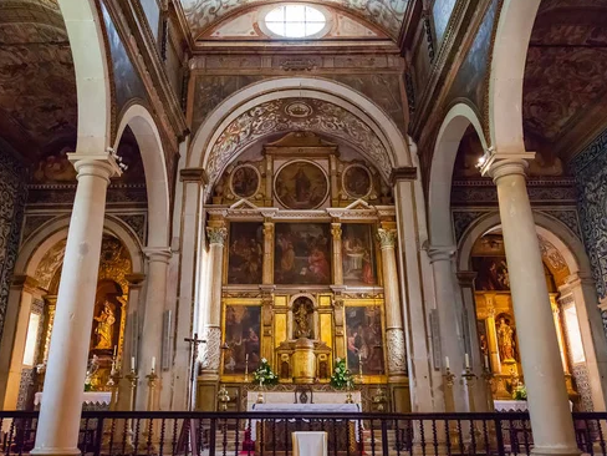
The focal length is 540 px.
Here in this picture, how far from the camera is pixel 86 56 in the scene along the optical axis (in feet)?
22.4

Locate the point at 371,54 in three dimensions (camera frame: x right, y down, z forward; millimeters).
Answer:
(1575, -4042, 12531)

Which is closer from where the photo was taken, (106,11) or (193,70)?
(106,11)

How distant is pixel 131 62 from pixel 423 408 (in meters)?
7.84

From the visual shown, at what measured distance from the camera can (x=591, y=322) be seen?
10.9m

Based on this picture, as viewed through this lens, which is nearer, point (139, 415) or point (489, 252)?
point (139, 415)

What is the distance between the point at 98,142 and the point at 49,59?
3717mm

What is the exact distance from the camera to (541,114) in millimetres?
11308

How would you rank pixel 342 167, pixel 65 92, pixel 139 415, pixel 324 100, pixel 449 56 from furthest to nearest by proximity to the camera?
pixel 342 167 > pixel 324 100 > pixel 65 92 > pixel 449 56 > pixel 139 415

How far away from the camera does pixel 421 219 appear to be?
11.2m

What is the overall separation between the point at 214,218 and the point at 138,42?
588 cm

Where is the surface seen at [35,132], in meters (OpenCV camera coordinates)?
(-5.81, -2.06, 11.46)

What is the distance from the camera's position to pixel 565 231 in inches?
452

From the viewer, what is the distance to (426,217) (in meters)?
11.2

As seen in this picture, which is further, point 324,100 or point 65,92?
point 324,100

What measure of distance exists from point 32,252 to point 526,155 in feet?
32.3

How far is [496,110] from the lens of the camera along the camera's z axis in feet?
23.0

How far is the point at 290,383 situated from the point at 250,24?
8.48 metres

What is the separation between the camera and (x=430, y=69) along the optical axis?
994 cm

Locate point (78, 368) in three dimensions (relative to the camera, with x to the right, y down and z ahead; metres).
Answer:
(-2.54, 1.58, 6.03)

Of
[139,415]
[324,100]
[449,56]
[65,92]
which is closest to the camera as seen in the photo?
[139,415]

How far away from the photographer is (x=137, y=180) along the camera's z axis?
11.9 metres

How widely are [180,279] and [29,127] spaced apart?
468 centimetres
